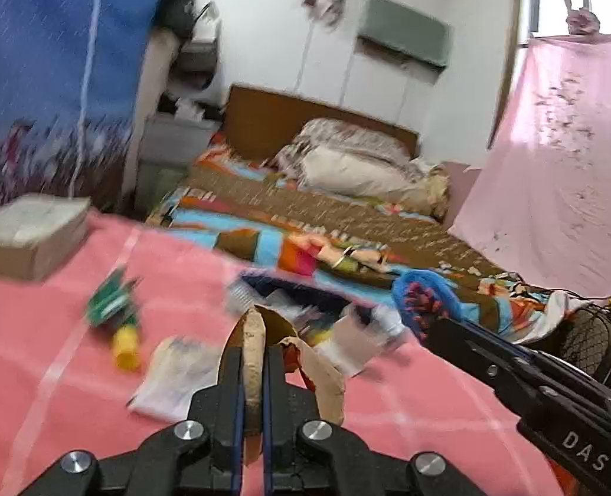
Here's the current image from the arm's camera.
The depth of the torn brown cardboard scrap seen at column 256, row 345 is 0.11 metres.
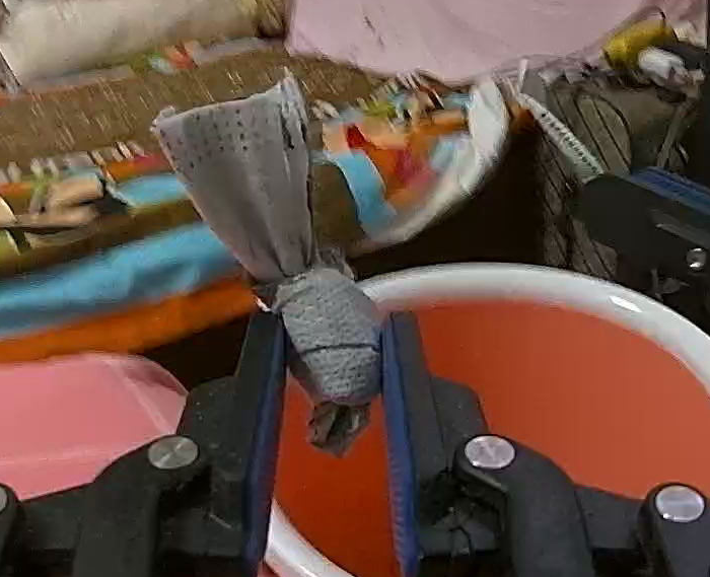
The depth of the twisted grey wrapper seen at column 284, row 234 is 0.12 metres.
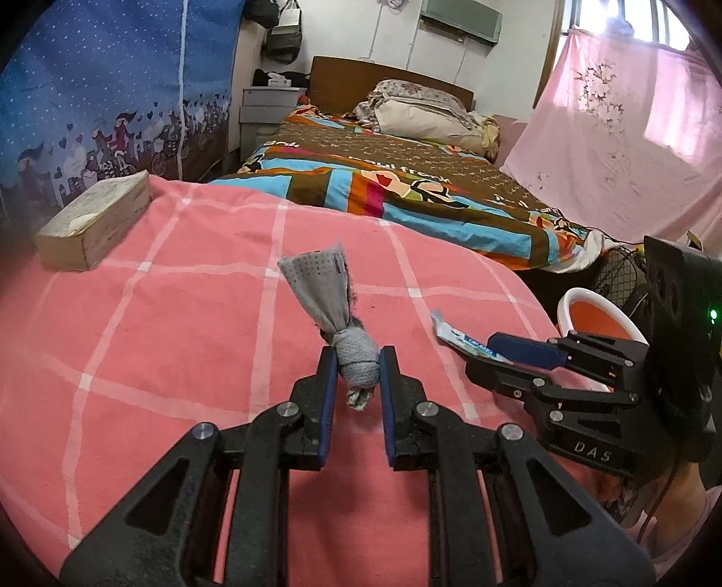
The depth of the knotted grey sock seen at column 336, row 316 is 0.12 metres.
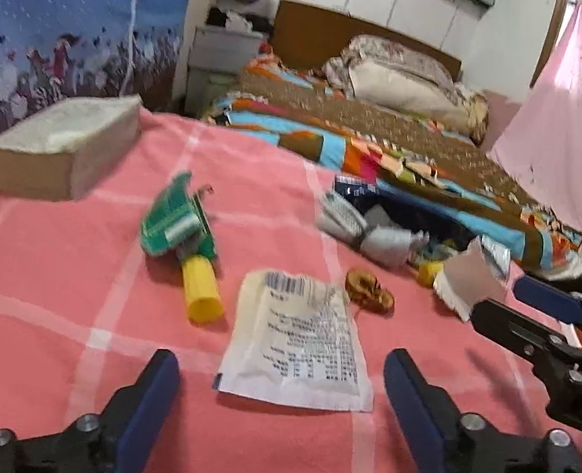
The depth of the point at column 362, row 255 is 0.20 metres.
